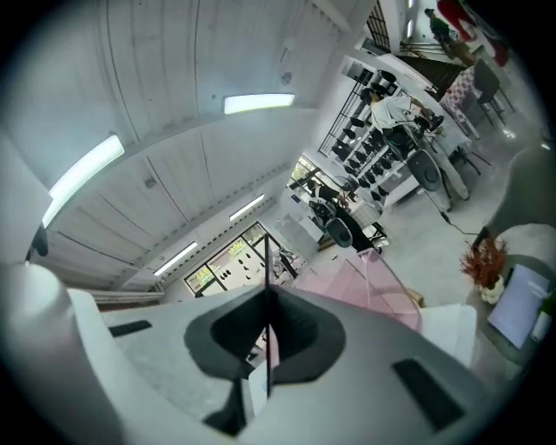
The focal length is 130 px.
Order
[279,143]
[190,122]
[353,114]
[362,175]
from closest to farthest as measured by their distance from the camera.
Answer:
[190,122]
[353,114]
[362,175]
[279,143]

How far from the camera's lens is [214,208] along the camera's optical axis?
2857mm

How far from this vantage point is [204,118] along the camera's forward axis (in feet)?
3.844

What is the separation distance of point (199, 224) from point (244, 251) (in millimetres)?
2419

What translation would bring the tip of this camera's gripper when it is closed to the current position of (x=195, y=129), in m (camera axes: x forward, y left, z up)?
(0.958, 0.782, 1.016)

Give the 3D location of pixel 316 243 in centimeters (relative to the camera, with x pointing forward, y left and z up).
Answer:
(459.4, -159.4, -77.0)

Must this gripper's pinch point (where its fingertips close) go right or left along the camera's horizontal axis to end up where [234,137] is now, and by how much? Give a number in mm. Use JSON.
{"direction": "left", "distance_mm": 607}

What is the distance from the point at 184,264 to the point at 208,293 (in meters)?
1.245

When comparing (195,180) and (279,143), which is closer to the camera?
(195,180)

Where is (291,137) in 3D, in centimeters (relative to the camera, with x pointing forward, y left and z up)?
(297.4, -47.5, 215.7)

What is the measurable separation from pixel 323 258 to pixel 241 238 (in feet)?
9.967

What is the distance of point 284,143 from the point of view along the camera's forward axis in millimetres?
2994

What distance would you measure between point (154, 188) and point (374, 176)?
3673 millimetres

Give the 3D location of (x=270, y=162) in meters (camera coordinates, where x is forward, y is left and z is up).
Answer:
(3.227, 0.056, 1.575)

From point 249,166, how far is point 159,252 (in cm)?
264.3

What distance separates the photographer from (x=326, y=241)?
4.269m

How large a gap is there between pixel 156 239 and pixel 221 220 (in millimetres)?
1874

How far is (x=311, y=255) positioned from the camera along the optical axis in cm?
436.0

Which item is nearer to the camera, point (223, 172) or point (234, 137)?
point (234, 137)

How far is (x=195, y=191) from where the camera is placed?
2086mm

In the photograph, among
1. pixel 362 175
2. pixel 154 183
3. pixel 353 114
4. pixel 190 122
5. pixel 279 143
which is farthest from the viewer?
pixel 279 143

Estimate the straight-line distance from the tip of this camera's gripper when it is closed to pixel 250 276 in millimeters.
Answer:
4737

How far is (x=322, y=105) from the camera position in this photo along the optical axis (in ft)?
7.754

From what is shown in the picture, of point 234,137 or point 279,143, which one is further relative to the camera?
point 279,143

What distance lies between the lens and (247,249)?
15.718 ft

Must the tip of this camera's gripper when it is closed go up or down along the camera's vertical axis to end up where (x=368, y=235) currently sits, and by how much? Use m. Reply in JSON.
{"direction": "down", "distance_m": 0.208}

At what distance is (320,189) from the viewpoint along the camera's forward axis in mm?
1754
